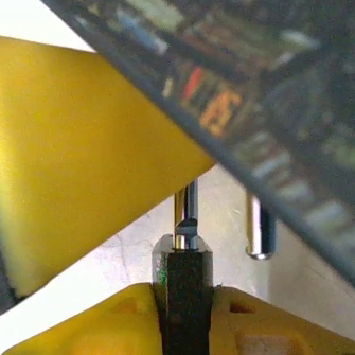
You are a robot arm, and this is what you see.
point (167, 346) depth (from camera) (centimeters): 7.9
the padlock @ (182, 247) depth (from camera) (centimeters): 8.3
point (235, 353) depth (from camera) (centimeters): 6.5
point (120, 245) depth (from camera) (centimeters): 15.5
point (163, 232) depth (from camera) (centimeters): 13.9
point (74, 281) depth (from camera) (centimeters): 17.4
